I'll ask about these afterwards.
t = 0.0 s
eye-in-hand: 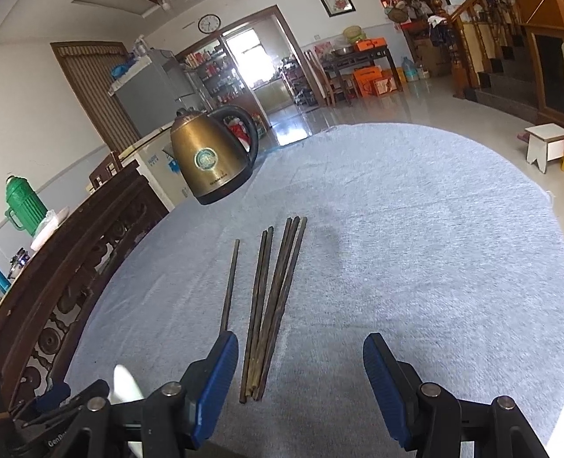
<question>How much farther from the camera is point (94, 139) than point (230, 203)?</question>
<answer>141.8 cm</answer>
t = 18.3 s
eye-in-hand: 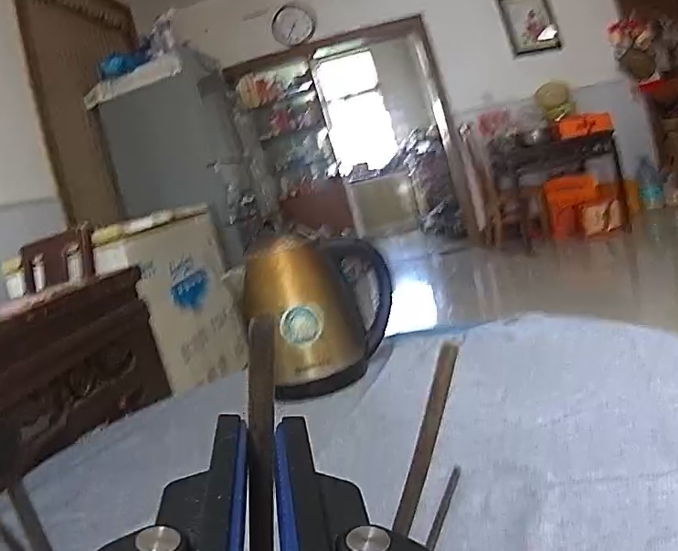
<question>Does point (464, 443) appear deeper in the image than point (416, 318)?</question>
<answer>no</answer>
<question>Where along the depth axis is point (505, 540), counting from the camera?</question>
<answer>35.2 cm</answer>
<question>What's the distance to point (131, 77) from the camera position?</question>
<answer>294.3 cm</answer>
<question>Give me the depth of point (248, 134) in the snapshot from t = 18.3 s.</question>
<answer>417.9 cm</answer>
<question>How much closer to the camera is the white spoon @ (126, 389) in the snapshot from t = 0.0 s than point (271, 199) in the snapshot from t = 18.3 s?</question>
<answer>411.0 cm</answer>
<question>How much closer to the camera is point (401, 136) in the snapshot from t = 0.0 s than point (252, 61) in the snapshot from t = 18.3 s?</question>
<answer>415.5 cm</answer>
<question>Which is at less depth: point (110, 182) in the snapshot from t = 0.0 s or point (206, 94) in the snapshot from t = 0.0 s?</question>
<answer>point (110, 182) in the snapshot from t = 0.0 s</answer>
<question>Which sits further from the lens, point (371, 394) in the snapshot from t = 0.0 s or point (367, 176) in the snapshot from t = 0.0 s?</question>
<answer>point (367, 176) in the snapshot from t = 0.0 s</answer>
